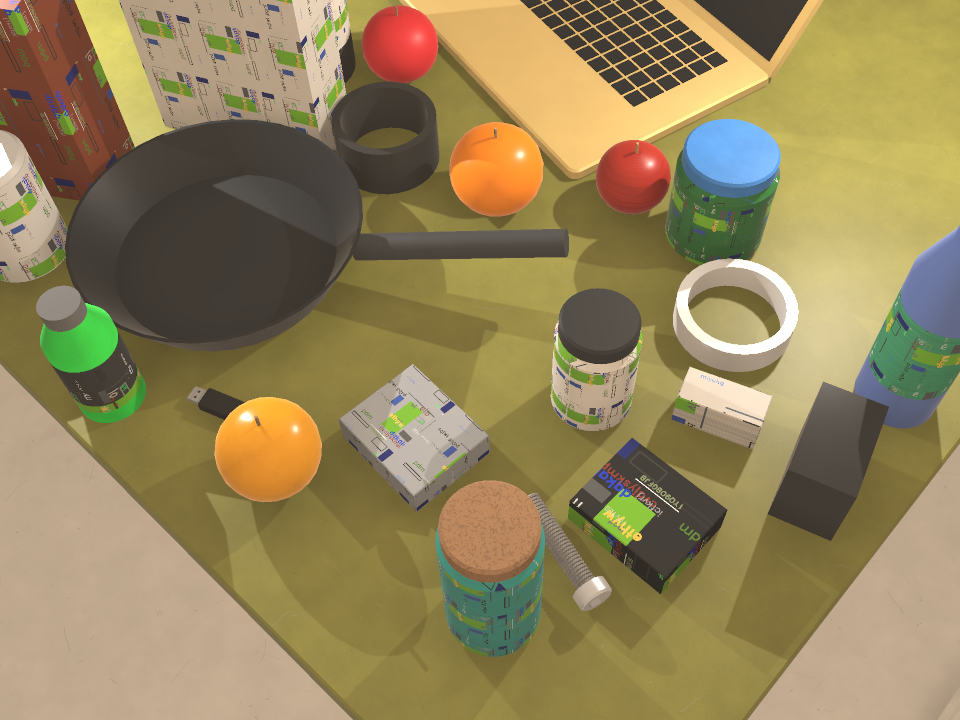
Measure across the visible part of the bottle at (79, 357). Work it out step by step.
Real size ≈ 5.0 cm
Edges: (55, 370), (119, 336)
Apparent size = √((119 − 55)² + (370 − 336)²) = 72 px
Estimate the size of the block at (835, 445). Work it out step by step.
Real size ≈ 9.9 cm
Edges: (802, 528), (856, 395)
Apparent size = √((856 − 802)² + (528 − 395)²) = 144 px
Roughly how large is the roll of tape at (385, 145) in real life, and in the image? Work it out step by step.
Real size ≈ 10.3 cm
Edges: (381, 82), (389, 193)
Apparent size = √((389 − 381)² + (193 − 82)²) = 111 px
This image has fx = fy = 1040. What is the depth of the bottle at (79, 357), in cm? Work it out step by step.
Depth = focal length × real size / apparent size = 1040 × 5.0 / 72 = 72.2 cm
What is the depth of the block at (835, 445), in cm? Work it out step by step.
Depth = focal length × real size / apparent size = 1040 × 9.9 / 144 = 71.5 cm
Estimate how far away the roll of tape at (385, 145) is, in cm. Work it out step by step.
Depth = focal length × real size / apparent size = 1040 × 10.3 / 111 = 96.5 cm
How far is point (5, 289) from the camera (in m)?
0.87
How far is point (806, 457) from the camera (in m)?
0.69
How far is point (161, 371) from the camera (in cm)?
82.0
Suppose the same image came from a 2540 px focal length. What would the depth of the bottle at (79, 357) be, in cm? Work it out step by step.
Depth = focal length × real size / apparent size = 2540 × 5.0 / 72 = 176.4 cm
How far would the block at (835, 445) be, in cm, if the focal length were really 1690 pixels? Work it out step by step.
Depth = focal length × real size / apparent size = 1690 × 9.9 / 144 = 116.2 cm
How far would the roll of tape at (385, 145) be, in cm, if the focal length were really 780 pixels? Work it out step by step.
Depth = focal length × real size / apparent size = 780 × 10.3 / 111 = 72.4 cm
